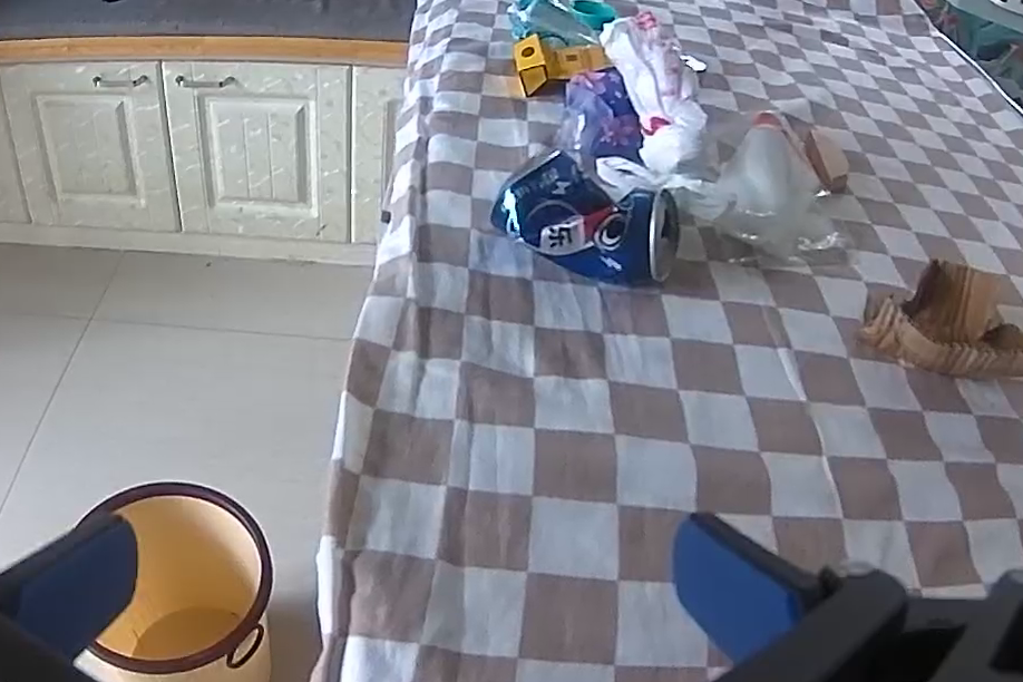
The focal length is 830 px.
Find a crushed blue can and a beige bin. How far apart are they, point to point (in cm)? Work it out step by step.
Crushed blue can: at (552, 204), depth: about 47.3 cm
Beige bin: at (212, 606), depth: about 105.2 cm
Difference in the image plane: about 57.6 cm
Depth difference = 105.2 - 47.3 = 57.9 cm
Straight-line distance = sqrt(difference in the image plane^2 + depth difference^2) = sqrt(57.6^2 + 57.9^2) = 81.7 cm
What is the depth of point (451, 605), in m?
0.31
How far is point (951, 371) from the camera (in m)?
0.42
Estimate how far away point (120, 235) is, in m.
1.65
